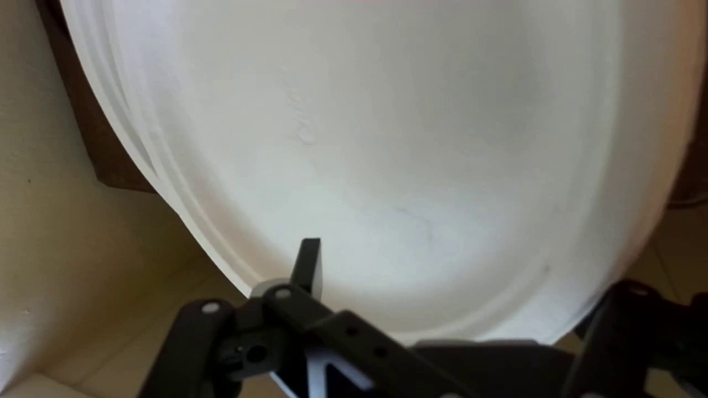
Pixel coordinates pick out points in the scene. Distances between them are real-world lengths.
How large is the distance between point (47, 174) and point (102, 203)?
0.053 metres

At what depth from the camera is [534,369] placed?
88 millimetres

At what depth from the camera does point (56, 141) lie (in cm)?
32.5

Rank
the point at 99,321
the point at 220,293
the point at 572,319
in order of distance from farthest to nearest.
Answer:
1. the point at 220,293
2. the point at 99,321
3. the point at 572,319

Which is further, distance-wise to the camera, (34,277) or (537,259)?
(34,277)

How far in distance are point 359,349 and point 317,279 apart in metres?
0.054

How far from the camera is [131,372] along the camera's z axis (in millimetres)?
347

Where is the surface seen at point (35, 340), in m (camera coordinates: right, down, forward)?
(-0.267, 0.116, 0.338)

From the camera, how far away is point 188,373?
0.085 meters

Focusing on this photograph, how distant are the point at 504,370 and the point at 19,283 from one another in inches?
14.87

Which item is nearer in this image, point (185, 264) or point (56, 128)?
point (56, 128)

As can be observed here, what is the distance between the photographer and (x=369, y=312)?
0.666 feet

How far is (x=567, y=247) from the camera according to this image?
0.418 ft

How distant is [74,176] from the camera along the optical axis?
34.2cm

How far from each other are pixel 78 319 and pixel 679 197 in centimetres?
50.3

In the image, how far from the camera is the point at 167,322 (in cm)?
40.3

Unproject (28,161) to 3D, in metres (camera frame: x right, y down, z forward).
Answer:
(-0.250, -0.030, 0.310)

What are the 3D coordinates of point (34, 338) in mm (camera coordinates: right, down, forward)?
(-267, 114, 337)

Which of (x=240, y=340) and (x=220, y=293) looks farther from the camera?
(x=220, y=293)

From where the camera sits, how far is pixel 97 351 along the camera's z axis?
36.7 centimetres

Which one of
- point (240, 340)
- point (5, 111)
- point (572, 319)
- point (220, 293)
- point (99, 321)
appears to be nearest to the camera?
point (240, 340)

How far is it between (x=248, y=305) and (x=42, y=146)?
0.300 metres

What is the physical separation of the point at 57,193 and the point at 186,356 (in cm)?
32.3
